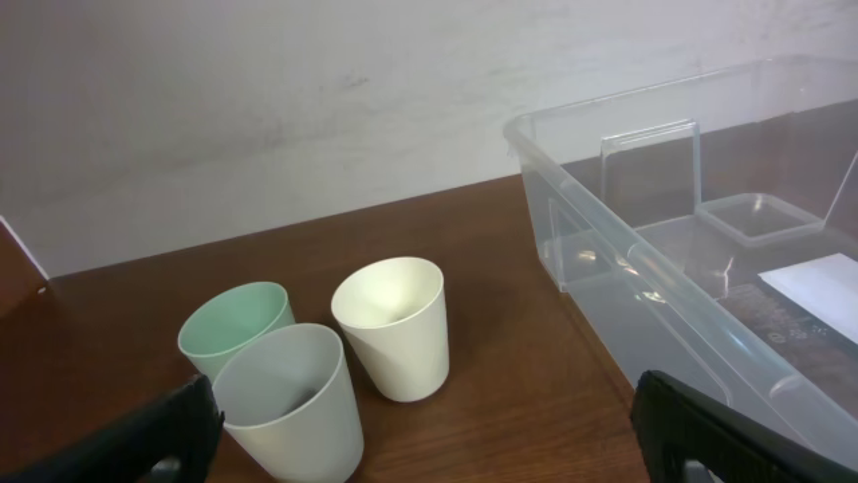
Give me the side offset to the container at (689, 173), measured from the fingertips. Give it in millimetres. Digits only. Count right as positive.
247
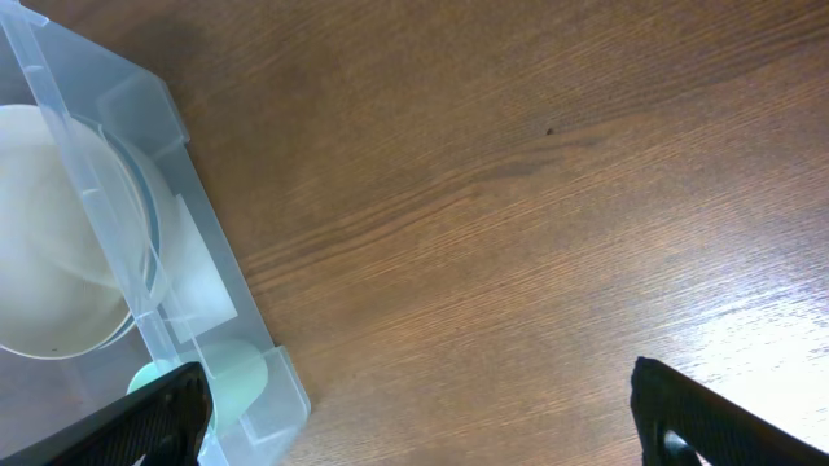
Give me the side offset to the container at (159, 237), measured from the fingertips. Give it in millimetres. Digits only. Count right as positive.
-201
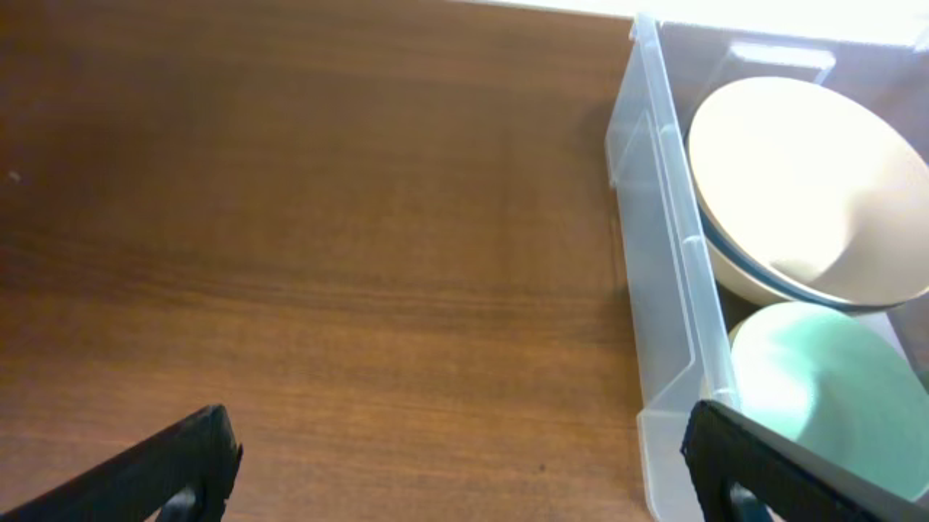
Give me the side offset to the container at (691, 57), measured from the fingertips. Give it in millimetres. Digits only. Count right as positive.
187
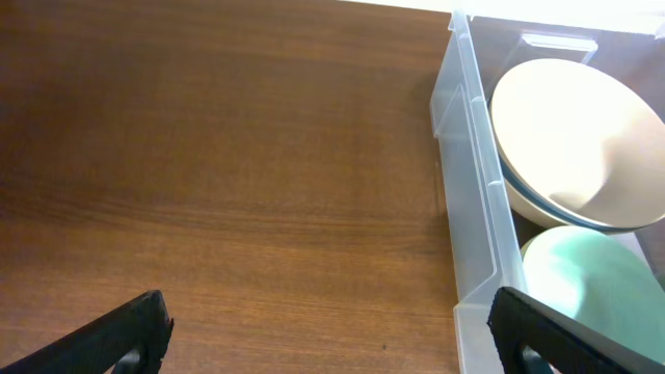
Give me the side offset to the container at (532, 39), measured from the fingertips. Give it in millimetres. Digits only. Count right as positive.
226
